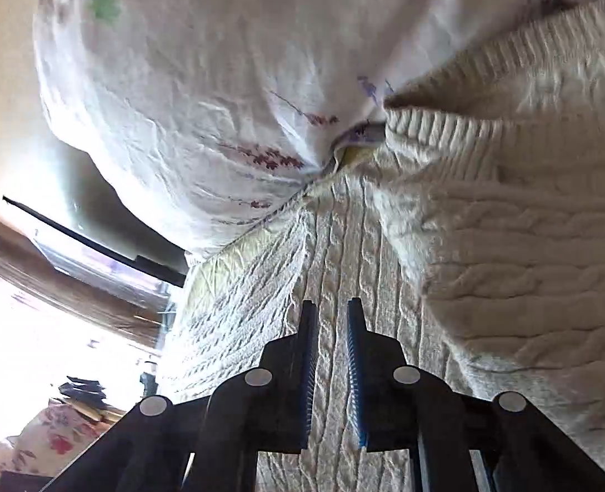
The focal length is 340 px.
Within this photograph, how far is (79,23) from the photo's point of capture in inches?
5.65

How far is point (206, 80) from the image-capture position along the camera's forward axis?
0.565 feet

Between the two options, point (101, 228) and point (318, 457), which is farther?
point (101, 228)

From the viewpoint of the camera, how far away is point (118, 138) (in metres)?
0.232

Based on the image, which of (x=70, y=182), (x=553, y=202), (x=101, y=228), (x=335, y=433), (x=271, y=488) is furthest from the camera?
(x=101, y=228)

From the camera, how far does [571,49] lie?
0.109 metres

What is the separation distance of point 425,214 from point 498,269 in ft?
0.140

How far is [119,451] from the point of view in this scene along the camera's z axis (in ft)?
0.187

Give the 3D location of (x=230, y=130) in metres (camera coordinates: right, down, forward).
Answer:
(-0.047, -0.074, 0.209)

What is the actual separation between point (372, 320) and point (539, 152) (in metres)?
0.118

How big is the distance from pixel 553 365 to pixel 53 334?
121.96 inches

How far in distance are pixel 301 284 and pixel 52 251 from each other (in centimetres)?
176.6

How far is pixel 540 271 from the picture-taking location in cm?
10.3

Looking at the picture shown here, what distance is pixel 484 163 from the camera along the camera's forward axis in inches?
5.70

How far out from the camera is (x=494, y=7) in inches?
4.55

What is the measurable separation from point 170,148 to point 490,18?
22.0 centimetres

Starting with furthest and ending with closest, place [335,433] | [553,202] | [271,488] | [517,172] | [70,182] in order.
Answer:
[70,182], [271,488], [335,433], [517,172], [553,202]

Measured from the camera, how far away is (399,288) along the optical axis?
16.8 cm

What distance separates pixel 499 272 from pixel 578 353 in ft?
0.143

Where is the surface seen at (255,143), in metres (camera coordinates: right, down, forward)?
(-0.033, -0.069, 0.225)

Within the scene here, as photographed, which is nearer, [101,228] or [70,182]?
[70,182]

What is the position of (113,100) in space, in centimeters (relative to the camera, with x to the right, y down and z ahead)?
(-13.3, -9.6, 19.4)

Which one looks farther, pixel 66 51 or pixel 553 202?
pixel 66 51
